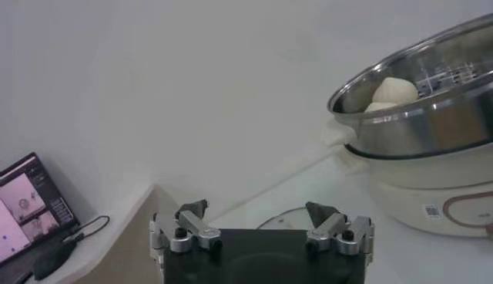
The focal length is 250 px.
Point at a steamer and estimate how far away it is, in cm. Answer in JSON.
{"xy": [416, 116], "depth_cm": 29.4}
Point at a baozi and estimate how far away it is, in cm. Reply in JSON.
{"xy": [393, 89], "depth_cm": 45.4}
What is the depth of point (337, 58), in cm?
67.8
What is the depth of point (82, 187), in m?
0.771
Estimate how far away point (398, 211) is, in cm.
40.6
